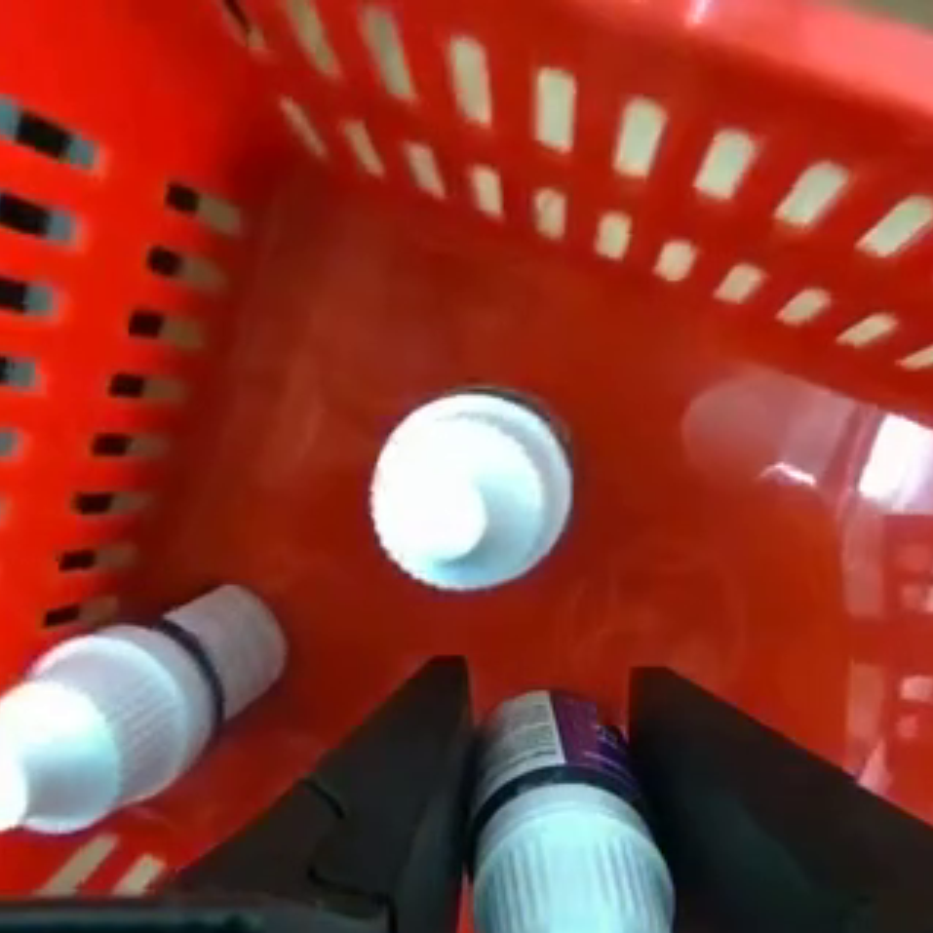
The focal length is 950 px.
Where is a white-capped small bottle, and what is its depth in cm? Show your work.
Location: (577, 893)
Edge pixels: (475, 879), (665, 866)
Apparent size = sqrt((665 - 475)**2 + (879 - 866)**2) = 190 px
Physical size ~ 1.6 cm
Distance from the camera = focal length * physical size / apparent size = 950 * 1.6 / 190 = 8.0 cm
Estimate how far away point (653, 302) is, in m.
0.112
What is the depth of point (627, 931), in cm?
7.3
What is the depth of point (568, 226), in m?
0.099
